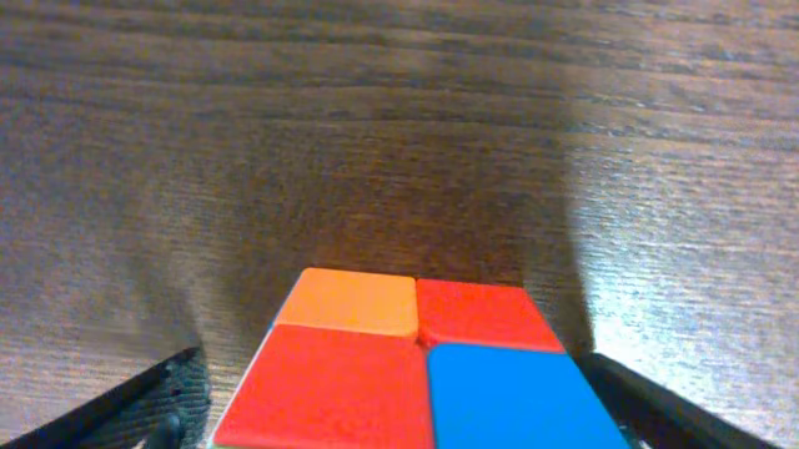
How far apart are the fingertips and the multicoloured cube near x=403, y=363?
The distance separating the multicoloured cube near x=403, y=363 from the fingertips is 0.036 meters.
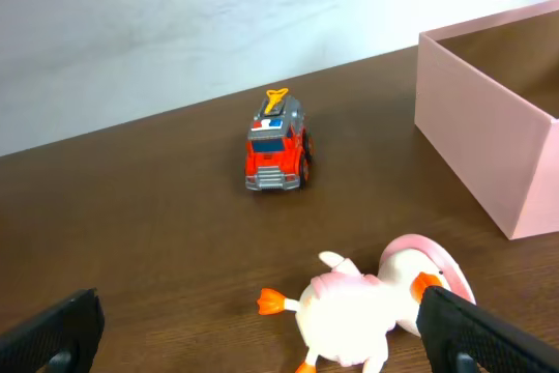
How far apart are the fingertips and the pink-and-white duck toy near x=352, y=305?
The distance separating the pink-and-white duck toy near x=352, y=305 from the fingertips is 0.115 meters.
